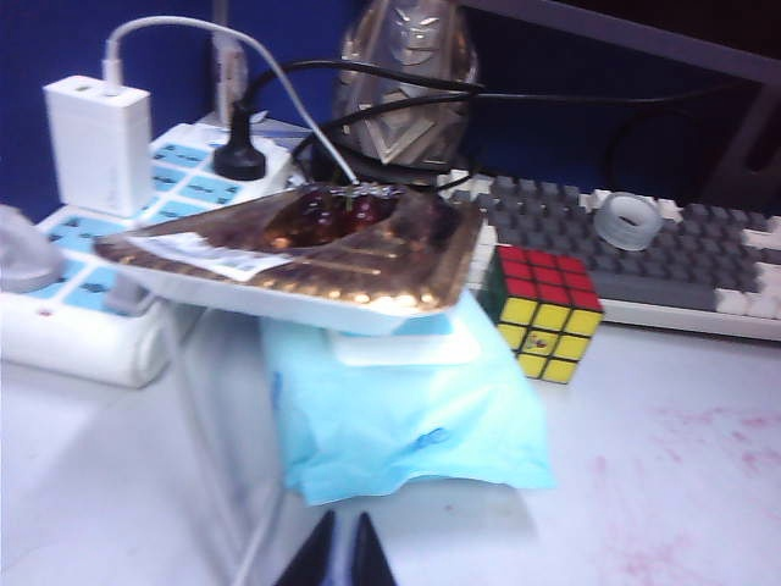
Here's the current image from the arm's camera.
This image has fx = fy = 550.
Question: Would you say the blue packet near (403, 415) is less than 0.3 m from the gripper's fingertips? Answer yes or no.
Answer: Yes.

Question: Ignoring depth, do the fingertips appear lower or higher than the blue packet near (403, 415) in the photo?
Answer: Lower.

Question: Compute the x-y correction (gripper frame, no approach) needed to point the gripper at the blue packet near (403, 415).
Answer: 0.009 m to the right, 0.075 m down.

